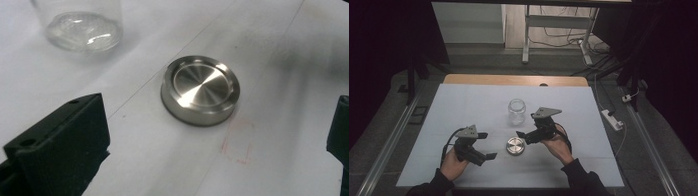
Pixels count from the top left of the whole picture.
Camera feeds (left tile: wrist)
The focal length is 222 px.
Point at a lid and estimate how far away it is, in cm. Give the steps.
Pixel: (199, 89)
Endpoints: (163, 78), (236, 102)
Apparent size = sqrt((236 - 163)^2 + (102 - 78)^2) = 77 px
Physical size ≈ 6.9 cm
Distance from the camera = focal length * physical size / apparent size = 222 * 6.9 / 77 = 19.9 cm
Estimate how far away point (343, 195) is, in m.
0.19
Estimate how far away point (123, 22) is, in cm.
25.4
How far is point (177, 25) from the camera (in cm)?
27.2
